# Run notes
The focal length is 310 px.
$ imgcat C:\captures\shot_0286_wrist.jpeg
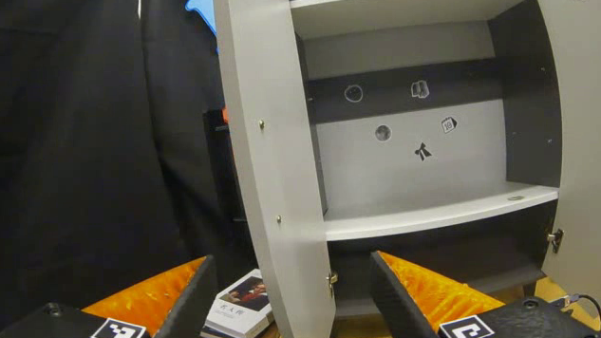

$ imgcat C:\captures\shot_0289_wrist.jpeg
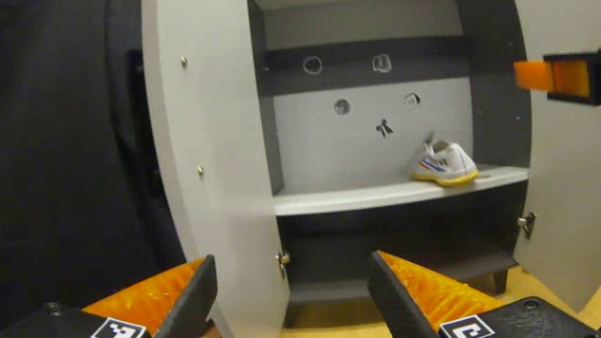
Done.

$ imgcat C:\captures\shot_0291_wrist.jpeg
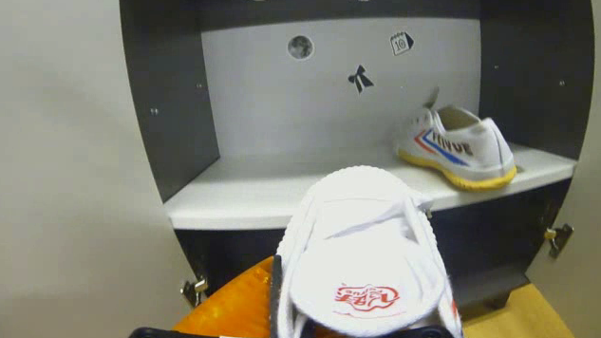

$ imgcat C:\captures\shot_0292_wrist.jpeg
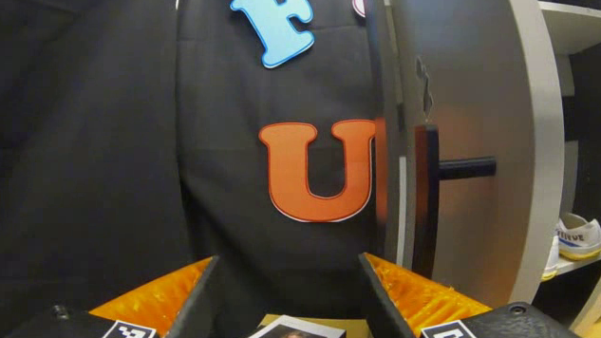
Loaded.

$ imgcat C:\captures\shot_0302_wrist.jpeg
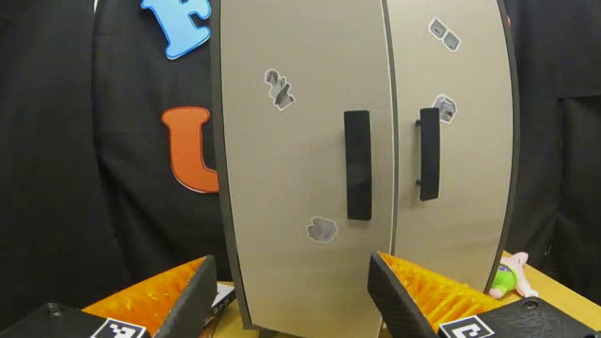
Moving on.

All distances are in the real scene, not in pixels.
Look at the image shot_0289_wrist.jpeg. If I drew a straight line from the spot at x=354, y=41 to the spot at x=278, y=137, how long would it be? Roughly 29.4 centimetres.
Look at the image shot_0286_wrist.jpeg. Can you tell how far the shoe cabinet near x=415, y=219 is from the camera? It's about 51.0 centimetres away.
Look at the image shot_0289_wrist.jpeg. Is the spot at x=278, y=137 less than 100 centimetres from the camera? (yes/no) yes
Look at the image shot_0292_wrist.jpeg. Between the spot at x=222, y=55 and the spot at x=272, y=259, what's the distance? That's roughly 74.1 centimetres.
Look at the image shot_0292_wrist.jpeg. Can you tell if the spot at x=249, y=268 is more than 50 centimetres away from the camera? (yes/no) yes
